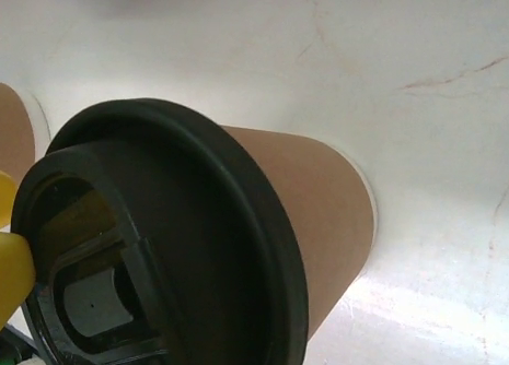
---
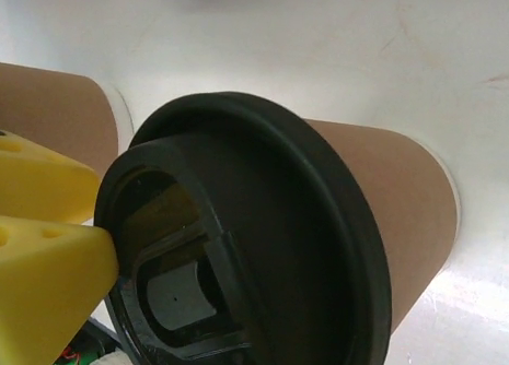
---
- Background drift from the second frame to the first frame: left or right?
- Left.
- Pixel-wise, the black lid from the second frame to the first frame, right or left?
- Left.
